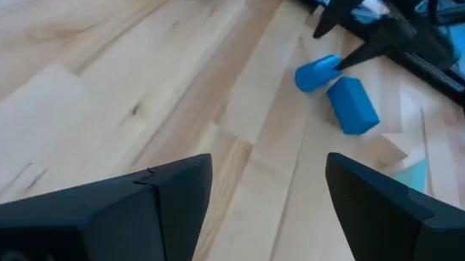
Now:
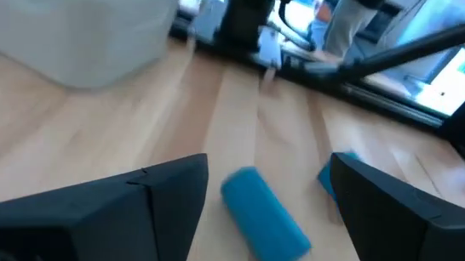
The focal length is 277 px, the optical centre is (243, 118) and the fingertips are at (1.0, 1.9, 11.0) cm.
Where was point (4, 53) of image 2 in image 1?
out of view
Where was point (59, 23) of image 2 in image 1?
out of view
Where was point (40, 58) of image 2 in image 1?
out of view
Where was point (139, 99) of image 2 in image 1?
[214, 9]
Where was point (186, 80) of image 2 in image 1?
[250, 1]
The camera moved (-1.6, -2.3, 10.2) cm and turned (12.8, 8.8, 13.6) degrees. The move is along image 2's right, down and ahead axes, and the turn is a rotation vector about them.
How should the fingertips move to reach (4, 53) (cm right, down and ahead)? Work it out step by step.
Match in image 1: out of view, so can't triangulate
Estimated depth ≈ 21.7 cm
Right of the camera ≈ -19.0 cm
Down from the camera ≈ -5.2 cm
From the fingertips = (right, down, depth) − fingertips = (-19.0, -5.2, 21.7) − (1.0, 1.9, 11.0) = (-20.0, -7.1, 10.7) cm
Would closing now pinch that exact spot? no
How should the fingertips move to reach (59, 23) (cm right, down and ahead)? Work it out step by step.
Match in image 1: out of view, so can't triangulate
Estimated depth ≈ 18.3 cm
Right of the camera ≈ -12.4 cm
Down from the camera ≈ -6.4 cm
From the fingertips = (right, down, depth) − fingertips = (-12.4, -6.4, 18.3) − (1.0, 1.9, 11.0) = (-13.4, -8.3, 7.3) cm
Would closing now pinch that exact spot? no
